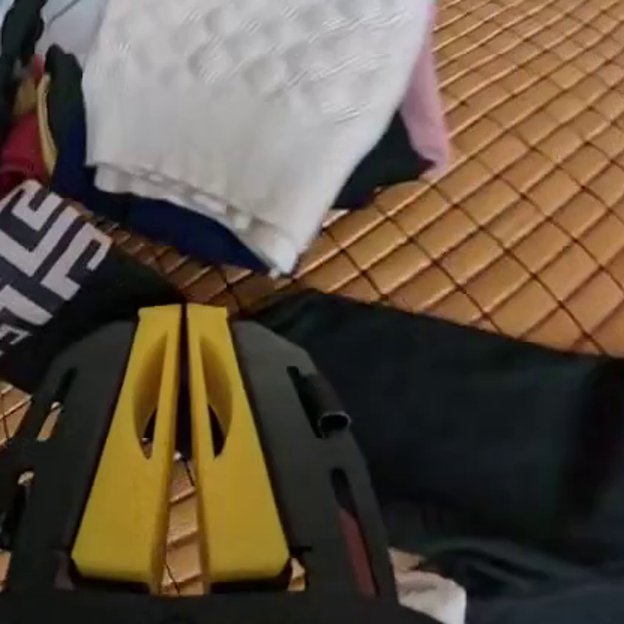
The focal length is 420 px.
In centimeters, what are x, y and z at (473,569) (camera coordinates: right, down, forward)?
(9.7, 13.6, 20.7)

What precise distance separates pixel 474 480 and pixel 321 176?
18.8cm

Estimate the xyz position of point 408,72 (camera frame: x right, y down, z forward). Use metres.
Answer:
(0.068, -0.145, 0.244)

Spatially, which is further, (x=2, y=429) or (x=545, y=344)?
(x=2, y=429)

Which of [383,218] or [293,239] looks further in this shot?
[383,218]

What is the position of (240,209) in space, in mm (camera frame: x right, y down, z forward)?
(-40, -60, 242)

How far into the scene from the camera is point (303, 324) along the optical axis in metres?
0.29

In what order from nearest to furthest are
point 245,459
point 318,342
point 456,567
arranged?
point 245,459
point 456,567
point 318,342

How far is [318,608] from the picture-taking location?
0.165ft

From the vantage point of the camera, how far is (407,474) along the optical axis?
0.772 feet

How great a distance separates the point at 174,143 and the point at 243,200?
0.218ft

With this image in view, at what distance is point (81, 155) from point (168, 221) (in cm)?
9.4

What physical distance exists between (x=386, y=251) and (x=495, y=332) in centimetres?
9.3

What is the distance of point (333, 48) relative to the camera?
0.755 ft

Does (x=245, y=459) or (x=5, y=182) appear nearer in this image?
(x=245, y=459)

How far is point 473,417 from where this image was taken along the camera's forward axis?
0.24 metres

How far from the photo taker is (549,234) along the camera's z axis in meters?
0.28

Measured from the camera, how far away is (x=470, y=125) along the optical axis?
0.33 meters

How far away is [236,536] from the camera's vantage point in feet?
0.20

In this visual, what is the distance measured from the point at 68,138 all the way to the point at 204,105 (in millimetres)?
134

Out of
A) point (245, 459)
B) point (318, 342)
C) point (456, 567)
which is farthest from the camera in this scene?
point (318, 342)

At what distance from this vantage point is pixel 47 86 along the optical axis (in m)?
0.32

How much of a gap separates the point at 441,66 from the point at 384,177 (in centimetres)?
18.5
